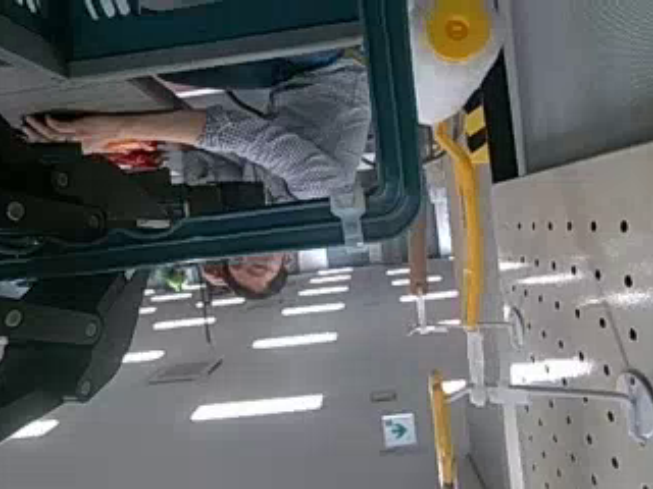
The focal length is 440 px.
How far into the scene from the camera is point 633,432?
0.750 ft

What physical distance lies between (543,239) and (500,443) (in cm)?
225.0

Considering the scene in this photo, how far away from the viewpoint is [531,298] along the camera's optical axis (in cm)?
35.8

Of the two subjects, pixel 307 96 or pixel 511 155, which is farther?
pixel 307 96

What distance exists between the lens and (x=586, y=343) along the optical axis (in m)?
0.275

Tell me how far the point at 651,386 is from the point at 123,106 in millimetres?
922

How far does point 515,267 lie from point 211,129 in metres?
0.766

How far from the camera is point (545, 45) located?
13.77 inches

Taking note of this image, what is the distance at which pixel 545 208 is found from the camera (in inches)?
12.35

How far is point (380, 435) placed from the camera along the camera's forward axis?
332.1cm

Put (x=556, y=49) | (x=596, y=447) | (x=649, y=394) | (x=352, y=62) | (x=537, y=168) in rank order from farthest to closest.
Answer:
(x=352, y=62), (x=537, y=168), (x=556, y=49), (x=596, y=447), (x=649, y=394)

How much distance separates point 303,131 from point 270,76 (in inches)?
7.57

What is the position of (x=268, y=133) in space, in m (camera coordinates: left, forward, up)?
(0.133, 1.038, 0.258)

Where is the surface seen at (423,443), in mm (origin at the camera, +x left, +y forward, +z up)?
(-706, 3158, -1450)

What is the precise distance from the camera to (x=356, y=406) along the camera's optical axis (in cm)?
367.7

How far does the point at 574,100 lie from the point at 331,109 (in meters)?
0.978

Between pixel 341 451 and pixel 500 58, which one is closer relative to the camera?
pixel 500 58

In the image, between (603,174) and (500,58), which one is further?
(500,58)

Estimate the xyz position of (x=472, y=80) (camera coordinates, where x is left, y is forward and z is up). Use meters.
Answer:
(-0.065, 0.195, 0.073)

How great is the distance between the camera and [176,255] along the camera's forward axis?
0.430 ft

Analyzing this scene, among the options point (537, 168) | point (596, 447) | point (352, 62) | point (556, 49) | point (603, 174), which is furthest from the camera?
point (352, 62)

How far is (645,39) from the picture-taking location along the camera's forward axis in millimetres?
236

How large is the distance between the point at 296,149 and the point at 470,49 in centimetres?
92.0
